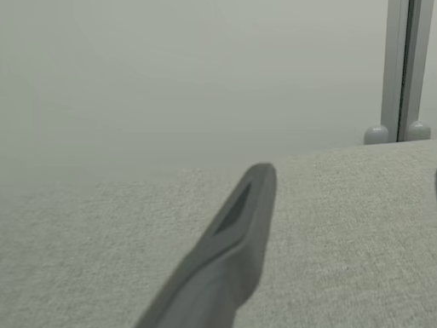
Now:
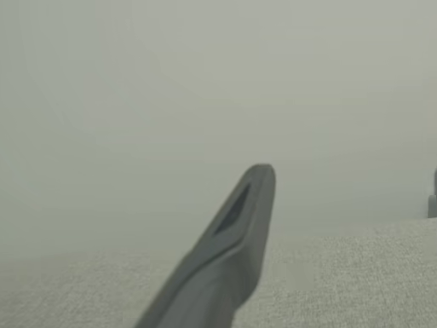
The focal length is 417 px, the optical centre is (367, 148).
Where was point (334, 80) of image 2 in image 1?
[262, 9]
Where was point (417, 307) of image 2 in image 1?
[320, 220]
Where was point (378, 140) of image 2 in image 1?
[312, 74]
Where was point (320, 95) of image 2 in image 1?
[248, 25]
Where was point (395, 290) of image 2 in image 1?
[301, 206]
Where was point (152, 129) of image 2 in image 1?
[64, 61]
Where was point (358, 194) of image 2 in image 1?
[293, 131]
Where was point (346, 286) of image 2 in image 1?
hidden
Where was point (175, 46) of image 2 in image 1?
out of view
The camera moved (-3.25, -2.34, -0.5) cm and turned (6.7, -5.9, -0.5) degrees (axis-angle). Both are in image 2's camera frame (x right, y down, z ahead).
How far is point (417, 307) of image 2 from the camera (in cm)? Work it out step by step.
Match in image 1: (320, 220)
Lens distortion: small
Without the rotation = (320, 220) rotated by (-6.7, 5.9, 0.5) degrees = (362, 271)
Disparity in x = 362 - 417 = -55 px
Pixels from centre = 362 - 367 = -5 px
Depth = (focal length · move right - pixels from centre · move ahead) / disparity = (417 · (-3.25) - (-5) · (-0.5)) / (-55) = (-1355.25 - 2.5) / (-55) = -1357.75 / (-55) = 24.7 cm
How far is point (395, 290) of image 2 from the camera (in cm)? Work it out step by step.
Match in image 1: (301, 206)
Lens distortion: small
Without the rotation = (301, 206) rotated by (-6.7, 5.9, 0.5) degrees = (343, 255)
Disparity in x = 343 - 395 = -52 px
Pixels from centre = 343 - 367 = -24 px
Depth = (focal length · move right - pixels from centre · move ahead) / disparity = (417 · (-3.25) - (-24) · (-0.5)) / (-52) = (-1355.25 - 12) / (-52) = -1367.25 / (-52) = 26.3 cm
